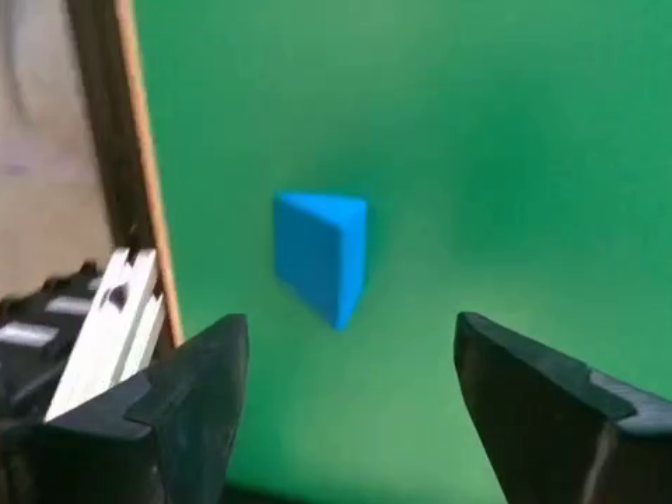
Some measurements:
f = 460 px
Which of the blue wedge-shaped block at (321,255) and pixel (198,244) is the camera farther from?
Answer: Pixel (198,244), it's more distant.
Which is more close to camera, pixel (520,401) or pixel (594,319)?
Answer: Pixel (520,401) sits closer.
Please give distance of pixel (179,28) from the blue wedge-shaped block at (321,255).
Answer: Roughly 8.0 centimeters.
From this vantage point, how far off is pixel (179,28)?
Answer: Somewhere near 13.4 centimeters.
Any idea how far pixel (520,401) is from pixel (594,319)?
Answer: roughly 6.6 centimeters
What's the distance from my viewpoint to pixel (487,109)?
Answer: Somewhere near 12.0 centimeters.
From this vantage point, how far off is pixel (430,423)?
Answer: Looks like 15.6 centimeters.
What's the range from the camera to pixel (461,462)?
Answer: I'd estimate 15.7 centimeters.
